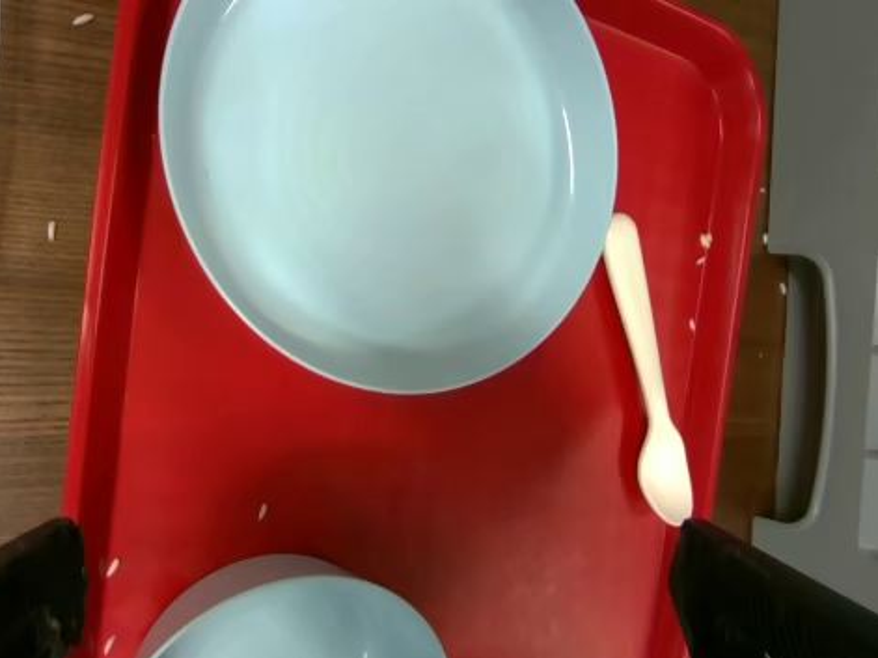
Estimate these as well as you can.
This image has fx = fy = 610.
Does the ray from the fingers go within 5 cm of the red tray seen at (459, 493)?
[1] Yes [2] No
[2]
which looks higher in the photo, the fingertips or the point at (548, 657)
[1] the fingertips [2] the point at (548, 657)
[1]
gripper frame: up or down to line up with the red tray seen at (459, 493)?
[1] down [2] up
[1]
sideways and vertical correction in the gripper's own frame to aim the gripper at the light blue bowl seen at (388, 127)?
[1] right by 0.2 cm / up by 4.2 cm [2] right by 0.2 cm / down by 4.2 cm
[1]
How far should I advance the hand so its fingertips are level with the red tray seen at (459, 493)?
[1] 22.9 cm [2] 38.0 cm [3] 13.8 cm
[3]
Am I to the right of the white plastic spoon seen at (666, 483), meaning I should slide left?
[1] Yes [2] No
[2]
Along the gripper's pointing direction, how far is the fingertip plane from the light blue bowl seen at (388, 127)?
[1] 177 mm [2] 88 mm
[1]
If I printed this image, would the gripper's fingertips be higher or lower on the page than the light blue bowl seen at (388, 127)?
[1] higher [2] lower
[2]
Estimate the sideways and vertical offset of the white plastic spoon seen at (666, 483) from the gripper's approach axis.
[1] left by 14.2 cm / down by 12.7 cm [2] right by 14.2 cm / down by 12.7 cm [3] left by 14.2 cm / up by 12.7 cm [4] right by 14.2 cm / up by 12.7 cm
[2]
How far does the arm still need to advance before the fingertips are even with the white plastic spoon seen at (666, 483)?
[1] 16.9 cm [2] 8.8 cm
[1]
